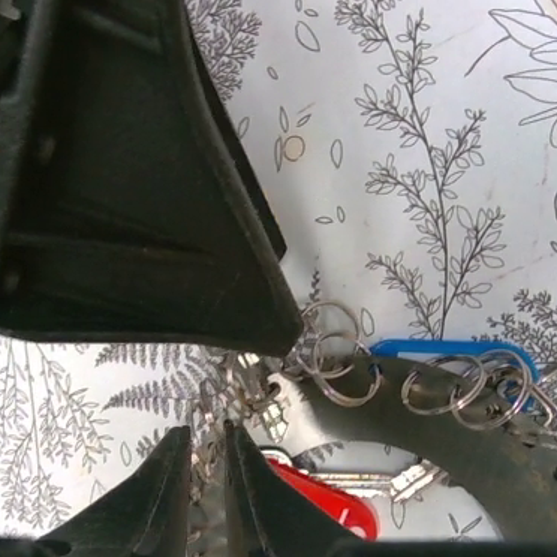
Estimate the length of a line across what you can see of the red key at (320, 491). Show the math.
Actual span ≈ 4.0 cm
Endpoints: (270, 458), (377, 529)
Span in the image = √((377 − 270)² + (529 − 458)²) = 128 px
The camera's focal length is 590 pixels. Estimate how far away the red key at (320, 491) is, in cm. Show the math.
Distance = focal length × actual span ÷ span in the image = 590 × 4.0 ÷ 128 = 18.4 cm
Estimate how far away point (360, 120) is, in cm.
17.2
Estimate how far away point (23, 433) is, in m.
0.261
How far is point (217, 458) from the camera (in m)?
0.210
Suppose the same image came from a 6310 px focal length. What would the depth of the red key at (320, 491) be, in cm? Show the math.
Distance = focal length × actual span ÷ span in the image = 6310 × 4.0 ÷ 128 = 197.2 cm
